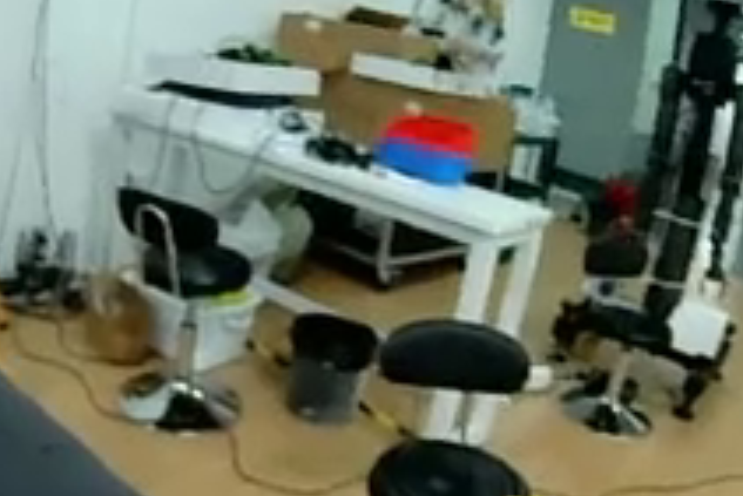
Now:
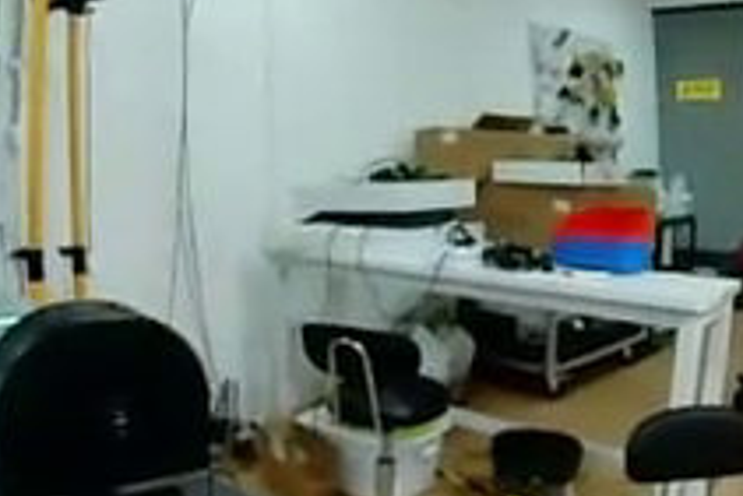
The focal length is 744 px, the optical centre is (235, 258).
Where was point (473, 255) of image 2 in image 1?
[297, 142]
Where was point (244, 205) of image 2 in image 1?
[99, 65]
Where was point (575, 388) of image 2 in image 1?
[403, 284]
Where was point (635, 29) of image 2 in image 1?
out of view
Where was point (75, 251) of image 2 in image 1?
out of view
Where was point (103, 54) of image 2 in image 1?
out of view
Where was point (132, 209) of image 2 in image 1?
out of view
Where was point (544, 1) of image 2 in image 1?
out of view
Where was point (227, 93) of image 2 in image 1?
out of view
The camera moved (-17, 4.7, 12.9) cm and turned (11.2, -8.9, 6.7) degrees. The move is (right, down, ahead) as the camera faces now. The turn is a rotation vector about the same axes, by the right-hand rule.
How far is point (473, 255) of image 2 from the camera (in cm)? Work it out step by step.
Match in image 1: (297, 142)
Lens distortion: too large to triangulate
Estimated depth ≈ 208.7 cm
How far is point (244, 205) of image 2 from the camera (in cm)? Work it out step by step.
Match in image 1: (99, 65)
Lens distortion: too large to triangulate
Estimated depth ≈ 274.3 cm
